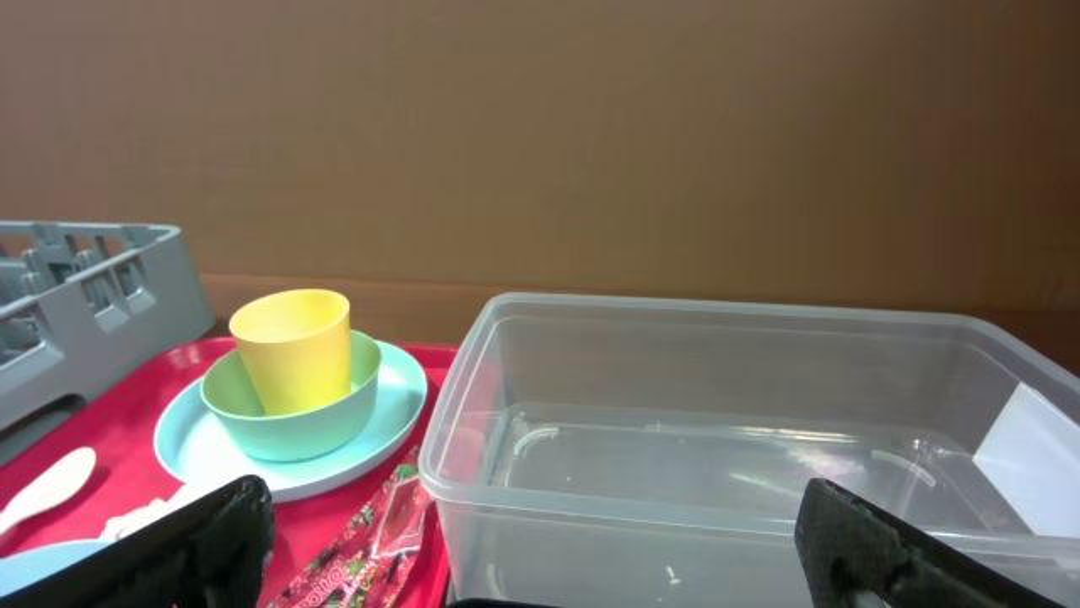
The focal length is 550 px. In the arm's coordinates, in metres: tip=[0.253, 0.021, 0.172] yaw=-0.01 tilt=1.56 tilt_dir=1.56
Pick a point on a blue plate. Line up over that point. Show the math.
Blue plate: at (199, 456)
Spot straight below the gripper: below the image
Offset right in the image ≈ -0.223 m
Offset up in the image ≈ 0.210 m
Image right, in the arm's axes = (cos(yaw), sin(yaw)) = (cos(-0.01), sin(-0.01)) = (1.000, -0.010)
Image up, in the arm's axes = (-sin(yaw), cos(yaw)) = (0.010, 1.000)
Move = offset right × image right + offset up × image up = -0.223 × (1.000, -0.010) + 0.210 × (0.010, 1.000) = (-0.221, 0.212) m
Target = tip + move = (0.253, 0.021) + (-0.221, 0.212) = (0.032, 0.233) m
Distance to move = √((-0.221)² + 0.212²) = 0.306 m
Lined up already (within 0.02 m)? 0.306 ≥ 0.02, so no
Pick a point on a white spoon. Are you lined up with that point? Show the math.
White spoon: at (64, 475)
Spot straight below the gripper: below the image
Offset right in the image ≈ -0.295 m
Offset up in the image ≈ 0.188 m
Image right, in the arm's axes = (cos(yaw), sin(yaw)) = (cos(-0.01), sin(-0.01)) = (1.000, -0.010)
Image up, in the arm's axes = (-sin(yaw), cos(yaw)) = (0.010, 1.000)
Move = offset right × image right + offset up × image up = -0.295 × (1.000, -0.010) + 0.188 × (0.010, 1.000) = (-0.293, 0.191) m
Target = tip + move = (0.253, 0.021) + (-0.293, 0.191) = (-0.040, 0.212) m
Distance to move = √((-0.293)² + 0.191²) = 0.350 m
Lined up (within 0.02 m)? 0.350 ≥ 0.02, so no
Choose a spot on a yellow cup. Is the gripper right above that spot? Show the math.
Yellow cup: at (301, 357)
Spot straight below the gripper: below the image
Offset right in the image ≈ -0.146 m
Offset up in the image ≈ 0.220 m
Image right, in the arm's axes = (cos(yaw), sin(yaw)) = (cos(-0.01), sin(-0.01)) = (1.000, -0.010)
Image up, in the arm's axes = (-sin(yaw), cos(yaw)) = (0.010, 1.000)
Move = offset right × image right + offset up × image up = -0.146 × (1.000, -0.010) + 0.220 × (0.010, 1.000) = (-0.144, 0.221) m
Target = tip + move = (0.253, 0.021) + (-0.144, 0.221) = (0.109, 0.242) m
Distance to move = √((-0.144)² + 0.221²) = 0.264 m
Lined up (within 0.02 m)? 0.264 ≥ 0.02, so no
